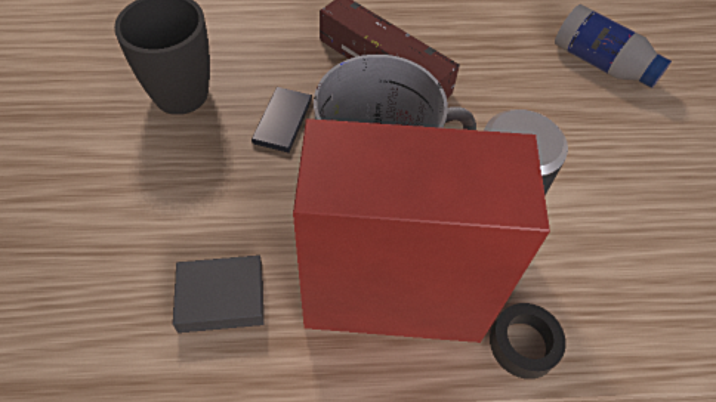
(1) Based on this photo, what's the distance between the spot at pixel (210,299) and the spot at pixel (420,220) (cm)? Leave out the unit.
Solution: 20
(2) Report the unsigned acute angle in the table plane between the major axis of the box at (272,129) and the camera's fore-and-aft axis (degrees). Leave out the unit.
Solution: 12
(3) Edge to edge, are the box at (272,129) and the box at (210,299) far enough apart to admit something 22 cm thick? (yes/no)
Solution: no
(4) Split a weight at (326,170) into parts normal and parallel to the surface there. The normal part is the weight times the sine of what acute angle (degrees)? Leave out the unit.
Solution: 90
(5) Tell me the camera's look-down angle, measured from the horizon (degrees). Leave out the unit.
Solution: 59
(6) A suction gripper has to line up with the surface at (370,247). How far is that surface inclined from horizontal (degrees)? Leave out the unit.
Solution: 90
